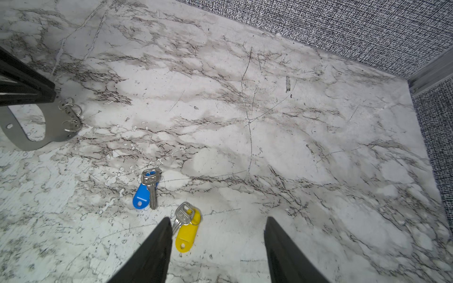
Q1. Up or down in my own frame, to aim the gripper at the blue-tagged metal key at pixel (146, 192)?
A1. Move down.

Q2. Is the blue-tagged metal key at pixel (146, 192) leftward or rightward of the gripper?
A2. The blue-tagged metal key at pixel (146, 192)? left.

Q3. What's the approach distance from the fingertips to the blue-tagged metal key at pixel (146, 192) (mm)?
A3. Approx. 102 mm.

